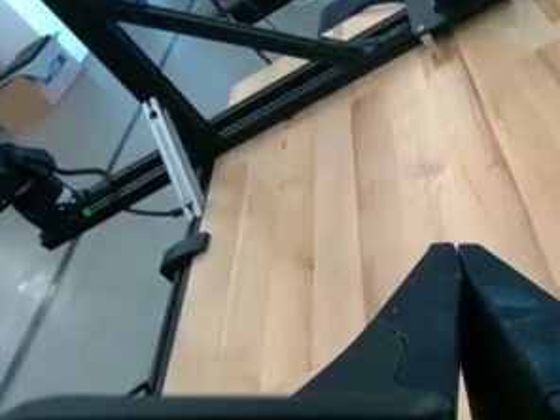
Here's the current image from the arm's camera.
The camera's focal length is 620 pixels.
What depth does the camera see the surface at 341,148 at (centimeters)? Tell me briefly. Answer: From where the picture was taken, the surface at 341,148 is about 63.7 centimeters away.
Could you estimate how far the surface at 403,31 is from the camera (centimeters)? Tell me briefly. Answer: The surface at 403,31 is at a depth of 69.0 centimeters.
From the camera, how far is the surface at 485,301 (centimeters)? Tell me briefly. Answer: From where the picture was taken, the surface at 485,301 is about 8.0 centimeters away.
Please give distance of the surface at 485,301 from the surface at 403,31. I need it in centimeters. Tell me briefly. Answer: Between the surface at 485,301 and the surface at 403,31, the distance is 65.8 centimeters.
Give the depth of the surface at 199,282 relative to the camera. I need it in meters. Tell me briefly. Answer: The surface at 199,282 is at a depth of 0.626 meters.
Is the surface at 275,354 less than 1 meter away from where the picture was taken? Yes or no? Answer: Yes
